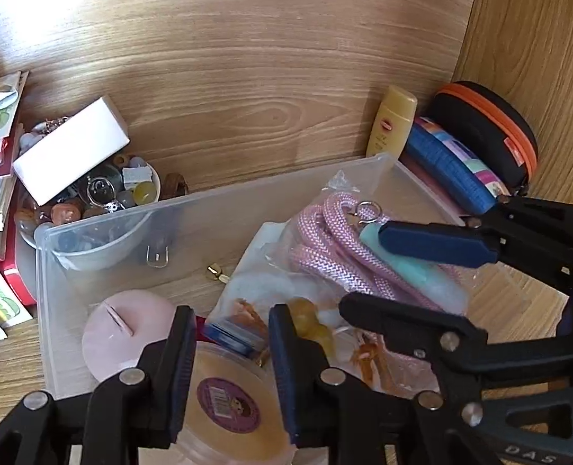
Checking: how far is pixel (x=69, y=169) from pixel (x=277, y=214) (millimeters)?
136 millimeters

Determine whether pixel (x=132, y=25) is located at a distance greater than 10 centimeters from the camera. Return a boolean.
true

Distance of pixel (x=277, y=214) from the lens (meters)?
0.219 meters

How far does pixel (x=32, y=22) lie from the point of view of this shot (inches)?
5.1 inches

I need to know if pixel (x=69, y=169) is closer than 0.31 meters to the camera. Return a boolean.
true

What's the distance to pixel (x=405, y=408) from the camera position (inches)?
2.7 inches

